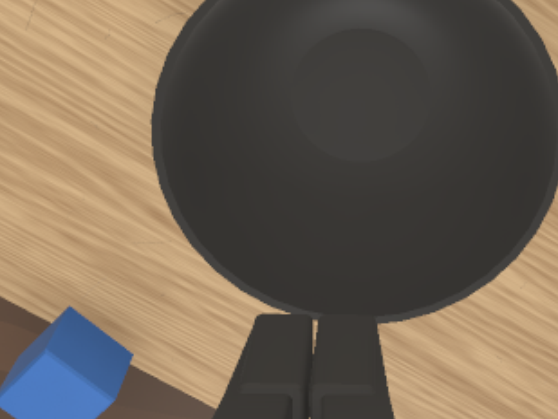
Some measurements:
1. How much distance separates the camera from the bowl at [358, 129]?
Somewhere near 13.8 in.
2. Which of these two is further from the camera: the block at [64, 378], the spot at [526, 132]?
The block at [64, 378] is more distant.
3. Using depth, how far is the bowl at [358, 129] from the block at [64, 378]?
Best guess: 5.6 in.
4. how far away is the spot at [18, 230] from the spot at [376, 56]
Roughly 6.1 in in a straight line.
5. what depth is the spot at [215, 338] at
Maybe 15.7 in.
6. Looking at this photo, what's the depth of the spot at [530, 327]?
It's roughly 15.1 in from the lens.
